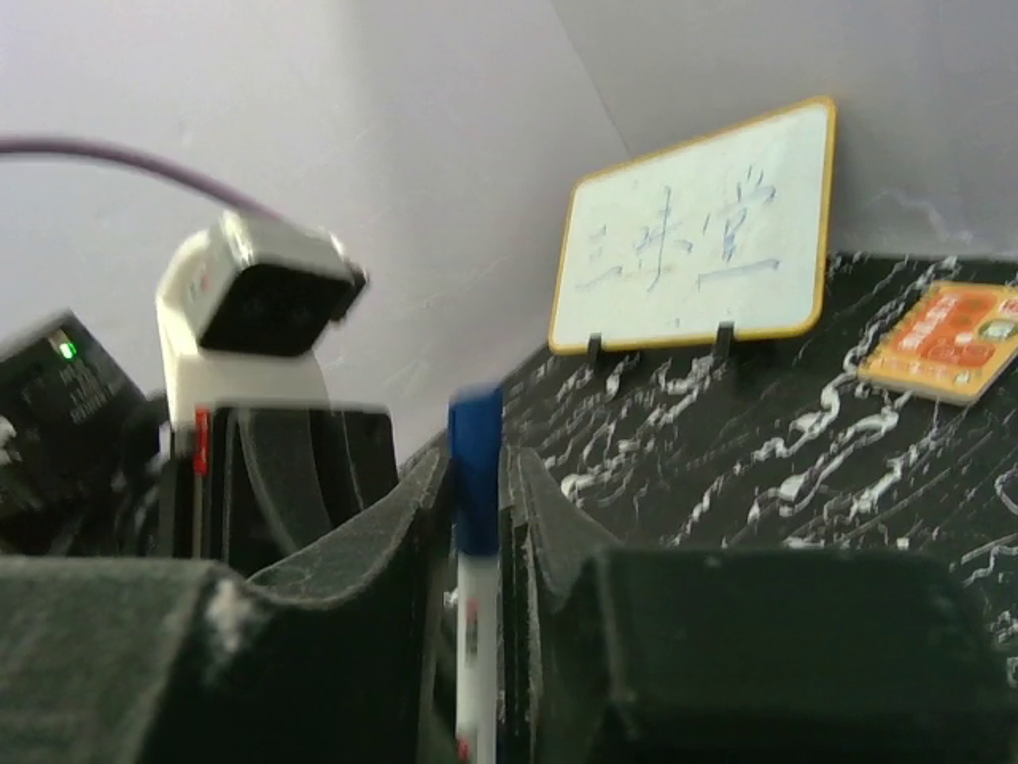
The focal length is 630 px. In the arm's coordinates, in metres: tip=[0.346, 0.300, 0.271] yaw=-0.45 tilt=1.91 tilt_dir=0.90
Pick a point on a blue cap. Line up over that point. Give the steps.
Blue cap: at (474, 413)
Going straight down, the gripper lands at: (476, 458)
Gap right in the image ≈ 0.007 m
Gap up in the image ≈ 0.000 m
Image right, in the arm's axes = (cos(yaw), sin(yaw)) = (cos(-0.45), sin(-0.45)) = (0.900, -0.435)
Image up, in the arm's axes = (-sin(yaw), cos(yaw)) = (0.435, 0.900)
Move = gap right * image right + gap up * image up = 0.007 * (0.900, -0.435) + 0.000 * (0.435, 0.900) = (0.006, -0.003) m
New position = tip + move = (0.346, 0.300) + (0.006, -0.003) = (0.352, 0.297) m
Length of the move = sqrt(0.006^2 + (-0.003)^2) = 0.007 m
Lined up already (within 0.02 m)? 0.007 < 0.02, so yes
